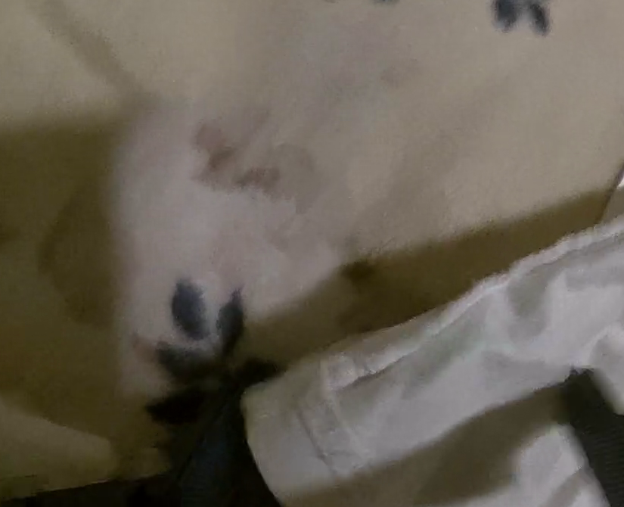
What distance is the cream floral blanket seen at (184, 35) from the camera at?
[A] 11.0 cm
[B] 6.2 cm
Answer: [A]
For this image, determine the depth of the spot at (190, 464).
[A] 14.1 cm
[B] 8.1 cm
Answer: [B]
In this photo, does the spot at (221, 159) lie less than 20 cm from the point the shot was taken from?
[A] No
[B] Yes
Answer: [B]
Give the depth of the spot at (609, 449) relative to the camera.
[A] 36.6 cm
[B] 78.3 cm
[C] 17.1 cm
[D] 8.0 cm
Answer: [D]
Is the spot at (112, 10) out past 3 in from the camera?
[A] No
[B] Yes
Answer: [B]
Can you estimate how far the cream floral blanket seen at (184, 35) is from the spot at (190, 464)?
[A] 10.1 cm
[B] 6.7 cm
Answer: [A]
